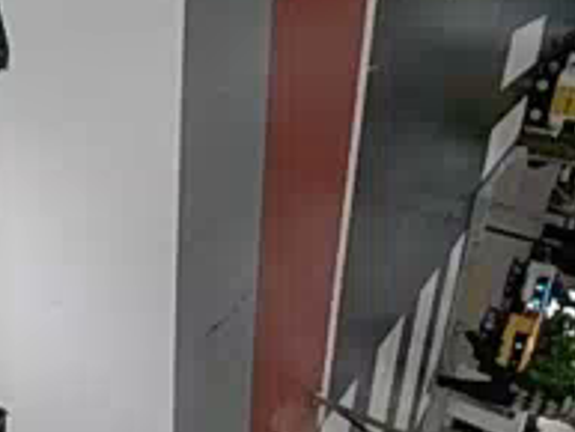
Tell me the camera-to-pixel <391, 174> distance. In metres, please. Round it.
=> ~4.0 meters
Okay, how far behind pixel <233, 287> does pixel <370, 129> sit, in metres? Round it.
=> ~0.9 meters
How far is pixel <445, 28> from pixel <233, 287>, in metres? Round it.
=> ~2.6 meters
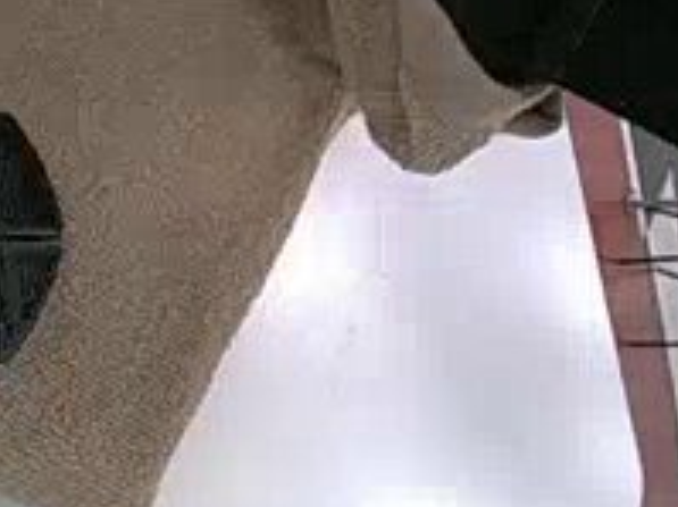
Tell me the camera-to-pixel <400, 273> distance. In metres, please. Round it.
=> ~0.4 meters
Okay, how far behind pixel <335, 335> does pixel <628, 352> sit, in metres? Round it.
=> ~3.3 meters
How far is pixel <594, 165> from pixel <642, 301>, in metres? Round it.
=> ~1.0 meters
